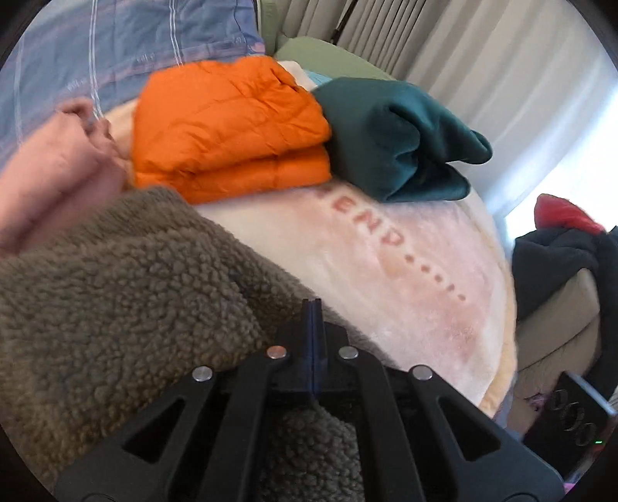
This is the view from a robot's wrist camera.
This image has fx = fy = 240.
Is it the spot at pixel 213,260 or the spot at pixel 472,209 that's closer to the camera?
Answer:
spot at pixel 213,260
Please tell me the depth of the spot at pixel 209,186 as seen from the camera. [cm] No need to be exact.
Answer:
21
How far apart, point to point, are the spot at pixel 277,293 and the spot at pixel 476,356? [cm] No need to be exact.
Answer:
25
